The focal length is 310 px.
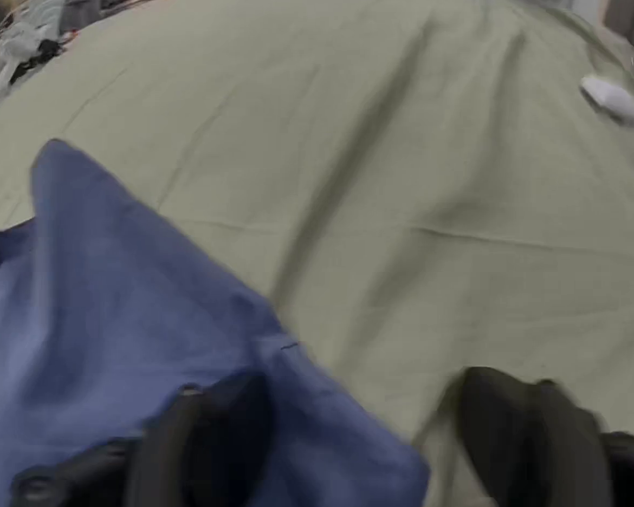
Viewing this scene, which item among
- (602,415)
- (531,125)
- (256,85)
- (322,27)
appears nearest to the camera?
(602,415)

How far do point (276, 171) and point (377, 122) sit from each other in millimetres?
66

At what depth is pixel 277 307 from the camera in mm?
114

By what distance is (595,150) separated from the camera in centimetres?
14.5

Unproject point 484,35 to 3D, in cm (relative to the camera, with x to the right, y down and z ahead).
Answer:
(17.3, -23.9, 24.4)

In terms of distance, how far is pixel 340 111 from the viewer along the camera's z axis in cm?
17.3

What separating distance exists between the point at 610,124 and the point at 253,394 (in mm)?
312

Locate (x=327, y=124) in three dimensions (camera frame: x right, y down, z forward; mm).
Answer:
(4, -74, 167)

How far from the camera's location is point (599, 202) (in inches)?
4.87

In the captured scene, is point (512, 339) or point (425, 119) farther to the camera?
point (425, 119)

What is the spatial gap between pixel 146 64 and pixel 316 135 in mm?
249

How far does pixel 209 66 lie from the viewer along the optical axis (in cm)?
22.8

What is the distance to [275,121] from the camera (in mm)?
173

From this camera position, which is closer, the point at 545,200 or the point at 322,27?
the point at 545,200

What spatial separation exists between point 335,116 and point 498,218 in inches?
4.27

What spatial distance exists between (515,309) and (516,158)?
0.093 metres

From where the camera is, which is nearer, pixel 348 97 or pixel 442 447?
pixel 442 447

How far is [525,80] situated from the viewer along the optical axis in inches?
7.49

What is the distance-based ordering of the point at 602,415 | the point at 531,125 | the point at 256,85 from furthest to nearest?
the point at 256,85 > the point at 531,125 > the point at 602,415

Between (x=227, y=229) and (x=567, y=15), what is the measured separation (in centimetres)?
69.9

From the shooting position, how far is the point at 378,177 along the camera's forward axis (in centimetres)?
14.2

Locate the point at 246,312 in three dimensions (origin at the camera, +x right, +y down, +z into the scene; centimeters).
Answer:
(-2.7, 2.3, 11.7)

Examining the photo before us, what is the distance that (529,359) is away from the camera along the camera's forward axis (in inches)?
3.62
